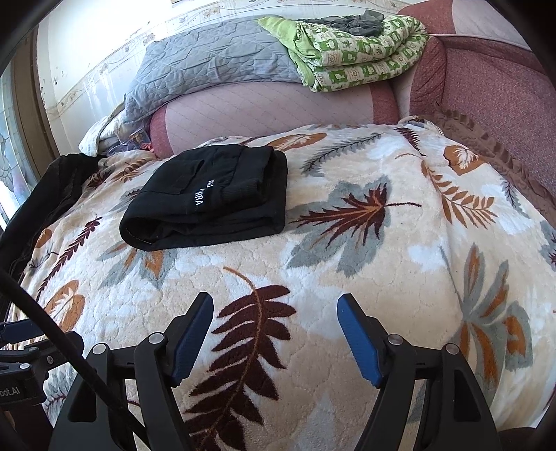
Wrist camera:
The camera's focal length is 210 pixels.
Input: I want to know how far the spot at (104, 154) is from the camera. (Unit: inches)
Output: approx. 22.8 inches
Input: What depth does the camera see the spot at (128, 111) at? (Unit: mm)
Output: approx. 488 millimeters
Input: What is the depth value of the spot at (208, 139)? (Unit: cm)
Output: approx. 55.5 centimeters
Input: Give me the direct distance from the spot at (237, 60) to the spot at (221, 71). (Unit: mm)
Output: approx. 55 millimeters
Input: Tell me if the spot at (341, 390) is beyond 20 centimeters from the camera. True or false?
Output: false
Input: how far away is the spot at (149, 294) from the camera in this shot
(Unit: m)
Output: approx. 0.174 meters
